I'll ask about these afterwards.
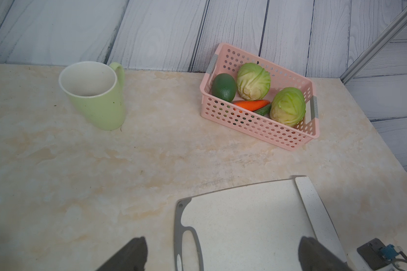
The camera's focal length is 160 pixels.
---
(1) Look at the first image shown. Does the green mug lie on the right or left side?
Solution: left
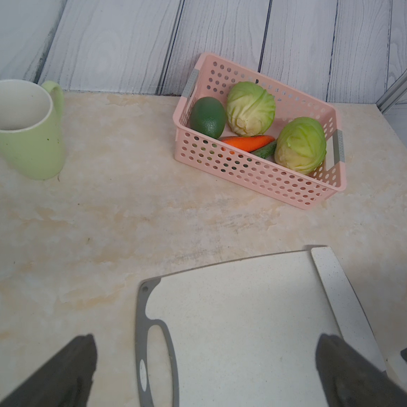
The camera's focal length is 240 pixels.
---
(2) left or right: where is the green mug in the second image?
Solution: left
